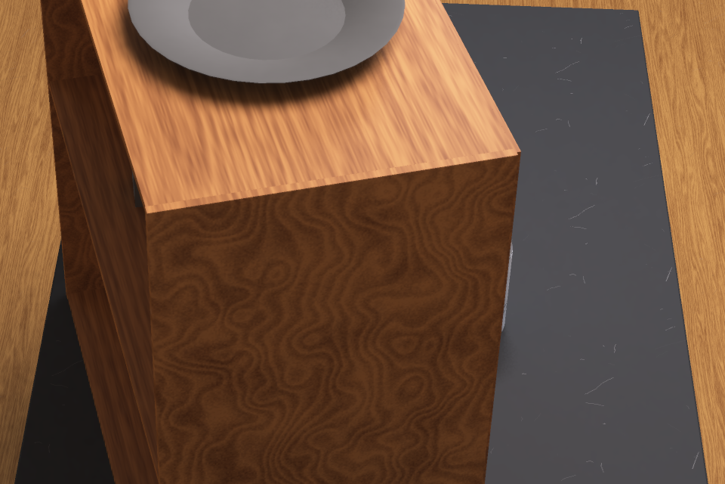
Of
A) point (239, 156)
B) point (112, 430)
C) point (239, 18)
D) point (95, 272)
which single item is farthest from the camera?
point (95, 272)

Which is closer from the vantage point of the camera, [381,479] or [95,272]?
[381,479]

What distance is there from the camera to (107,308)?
2057 mm

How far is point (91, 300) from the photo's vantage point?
206.5 cm

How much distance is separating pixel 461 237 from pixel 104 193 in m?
0.45

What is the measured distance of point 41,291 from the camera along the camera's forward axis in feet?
9.79

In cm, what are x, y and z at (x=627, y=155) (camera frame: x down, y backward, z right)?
(-9.7, -228.0, 29.8)

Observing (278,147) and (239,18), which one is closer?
(278,147)

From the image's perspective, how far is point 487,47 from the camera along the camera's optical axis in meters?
2.42

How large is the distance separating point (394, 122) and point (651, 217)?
83.1 centimetres

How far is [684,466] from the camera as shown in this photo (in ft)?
6.34

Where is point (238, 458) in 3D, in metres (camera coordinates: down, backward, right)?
(0.163, -1.528, -0.093)

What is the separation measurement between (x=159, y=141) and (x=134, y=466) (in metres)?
0.58

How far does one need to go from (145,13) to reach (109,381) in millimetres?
585

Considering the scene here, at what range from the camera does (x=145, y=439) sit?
1.93 meters

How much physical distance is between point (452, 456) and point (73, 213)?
57.6 cm

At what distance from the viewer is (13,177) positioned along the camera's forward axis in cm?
317.5

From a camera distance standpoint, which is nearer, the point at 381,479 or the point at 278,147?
the point at 278,147

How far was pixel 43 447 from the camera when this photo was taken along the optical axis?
192.4 cm

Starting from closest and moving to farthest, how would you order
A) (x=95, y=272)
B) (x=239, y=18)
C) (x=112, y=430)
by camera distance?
(x=239, y=18), (x=112, y=430), (x=95, y=272)

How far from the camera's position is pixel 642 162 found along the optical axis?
2271mm

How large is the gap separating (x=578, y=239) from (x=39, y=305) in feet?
3.48

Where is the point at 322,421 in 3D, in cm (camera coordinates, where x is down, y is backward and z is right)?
(13.5, -152.7, -3.0)
